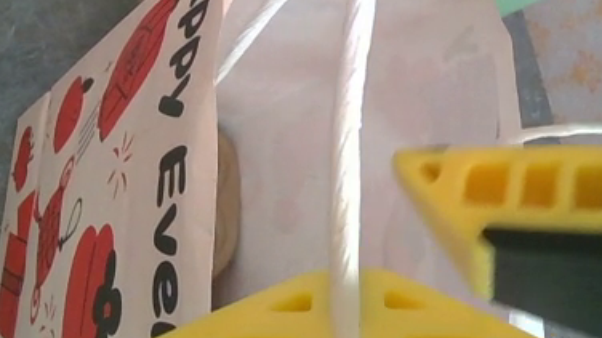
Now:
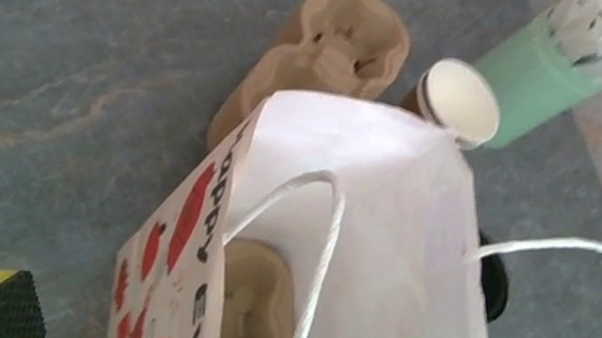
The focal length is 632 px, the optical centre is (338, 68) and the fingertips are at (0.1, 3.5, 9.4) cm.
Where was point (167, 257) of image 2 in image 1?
[98, 118]
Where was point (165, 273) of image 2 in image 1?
[96, 139]
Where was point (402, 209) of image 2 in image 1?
[406, 84]
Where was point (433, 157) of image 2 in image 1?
[458, 9]
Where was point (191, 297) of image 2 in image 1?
[151, 166]
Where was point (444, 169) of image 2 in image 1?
[471, 27]
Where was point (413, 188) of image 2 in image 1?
[424, 55]
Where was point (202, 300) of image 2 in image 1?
[177, 170]
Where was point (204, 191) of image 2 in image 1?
[163, 24]
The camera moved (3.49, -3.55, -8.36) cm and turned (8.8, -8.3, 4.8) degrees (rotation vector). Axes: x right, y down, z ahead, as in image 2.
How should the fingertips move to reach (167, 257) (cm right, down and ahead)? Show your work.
Same point in image 1: (98, 118)
Lens distortion: small
Corrected for the turn = (98, 118) rotated by (-8.8, 8.3, -4.8) degrees = (202, 229)
Disparity in x = 202 − 167 = 35 px
Pixels from centre = 202 − 338 = -136 px
Depth = (focal length × move right − pixels from centre × move ahead) / disparity = (632 × 3.49 − (-136) × (-8.36)) / 35 = (2205.68 − 1136.96) / 35 = 1068.72 / 35 = 30.5 cm
Right of the camera = (x − centre x) × depth / focal length = (167 − 338) × 30.5 / 632 = -8.3 cm
Down from the camera = (y − centre y) × depth / focal length = (257 − 68) × 30.5 / 632 = 9.1 cm
Offset = (right, down, depth) − fingertips = (-8.3, 9.1, 30.5) − (0.1, 3.5, 9.4) = (-8.4, 5.6, 21.1) cm
Would closing now pinch that exact spot? no
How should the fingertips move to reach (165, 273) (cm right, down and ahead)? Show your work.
Same point in image 1: (96, 139)
Lens distortion: small
Corrected for the turn = (96, 139) rotated by (-8.8, 8.3, -4.8) degrees = (201, 251)
Disparity in x = 201 − 165 = 36 px
Pixels from centre = 201 − 338 = -137 px
Depth = (focal length × move right − pixels from centre × move ahead) / disparity = (632 × 3.49 − (-137) × (-8.36)) / 36 = (2205.68 − 1145.32) / 36 = 1060.36 / 36 = 29.5 cm
Right of the camera = (x − centre x) × depth / focal length = (165 − 338) × 29.5 / 632 = -8.1 cm
Down from the camera = (y − centre y) × depth / focal length = (273 − 68) × 29.5 / 632 = 9.6 cm
Offset = (right, down, depth) − fingertips = (-8.1, 9.6, 29.5) − (0.1, 3.5, 9.4) = (-8.2, 6.1, 20.1) cm
Would closing now pinch that exact spot? no
